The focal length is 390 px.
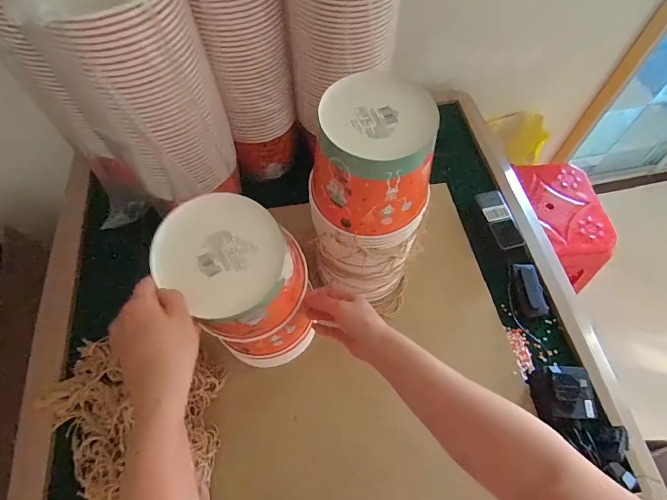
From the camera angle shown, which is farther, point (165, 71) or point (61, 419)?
point (61, 419)

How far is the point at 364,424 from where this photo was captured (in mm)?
605

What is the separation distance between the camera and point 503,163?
2.808 feet

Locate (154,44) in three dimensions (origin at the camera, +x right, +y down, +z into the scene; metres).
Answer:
(-0.194, -0.225, 0.436)

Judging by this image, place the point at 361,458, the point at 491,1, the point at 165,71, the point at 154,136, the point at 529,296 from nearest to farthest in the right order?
the point at 165,71
the point at 154,136
the point at 361,458
the point at 529,296
the point at 491,1

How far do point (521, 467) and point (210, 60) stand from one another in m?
0.615

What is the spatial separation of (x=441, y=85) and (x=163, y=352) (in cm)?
126.9

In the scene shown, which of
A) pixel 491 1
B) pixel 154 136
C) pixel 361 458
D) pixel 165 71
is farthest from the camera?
pixel 491 1

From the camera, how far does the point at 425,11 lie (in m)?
1.195

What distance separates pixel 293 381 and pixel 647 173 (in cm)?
209.2

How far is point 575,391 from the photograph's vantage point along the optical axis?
0.586 metres

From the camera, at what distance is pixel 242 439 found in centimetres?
60.1

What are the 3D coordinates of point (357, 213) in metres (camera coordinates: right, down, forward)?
(0.030, -0.043, 0.464)

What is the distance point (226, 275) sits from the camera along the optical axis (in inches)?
15.72

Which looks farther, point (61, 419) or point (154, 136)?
point (61, 419)

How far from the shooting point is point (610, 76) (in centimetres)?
119.4

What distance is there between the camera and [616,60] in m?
1.153

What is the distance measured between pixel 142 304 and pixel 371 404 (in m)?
0.398

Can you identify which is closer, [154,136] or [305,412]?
[154,136]

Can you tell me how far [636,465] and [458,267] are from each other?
0.421m

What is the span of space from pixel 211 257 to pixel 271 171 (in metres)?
0.431

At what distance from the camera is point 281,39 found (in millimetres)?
590

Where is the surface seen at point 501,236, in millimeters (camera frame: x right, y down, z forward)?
(321, -26, 730)
